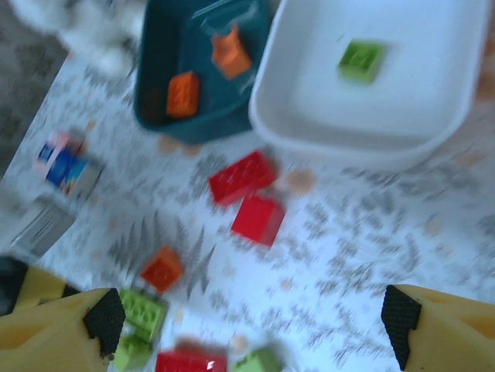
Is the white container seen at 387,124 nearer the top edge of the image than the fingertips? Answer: Yes
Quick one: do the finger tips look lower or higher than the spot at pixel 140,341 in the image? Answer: Higher
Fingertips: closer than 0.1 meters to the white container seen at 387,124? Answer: No
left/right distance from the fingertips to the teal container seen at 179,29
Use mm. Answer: 99 left
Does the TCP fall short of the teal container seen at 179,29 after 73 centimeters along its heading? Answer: No
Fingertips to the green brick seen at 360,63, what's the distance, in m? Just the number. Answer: 0.259
